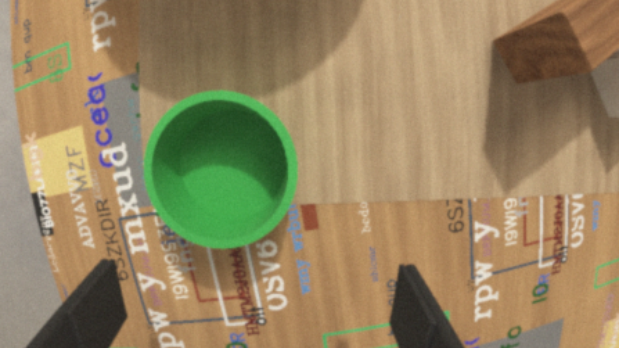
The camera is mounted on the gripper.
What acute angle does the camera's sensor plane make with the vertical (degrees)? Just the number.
83

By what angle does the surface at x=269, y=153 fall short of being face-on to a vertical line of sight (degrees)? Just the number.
0

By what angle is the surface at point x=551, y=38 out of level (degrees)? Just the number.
90

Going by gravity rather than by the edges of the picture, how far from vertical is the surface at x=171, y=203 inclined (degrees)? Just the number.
3

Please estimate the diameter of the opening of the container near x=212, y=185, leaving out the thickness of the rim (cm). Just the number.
5.4

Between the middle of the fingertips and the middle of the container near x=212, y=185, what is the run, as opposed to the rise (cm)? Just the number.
4.0

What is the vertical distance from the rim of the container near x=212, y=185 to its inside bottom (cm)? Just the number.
2.8

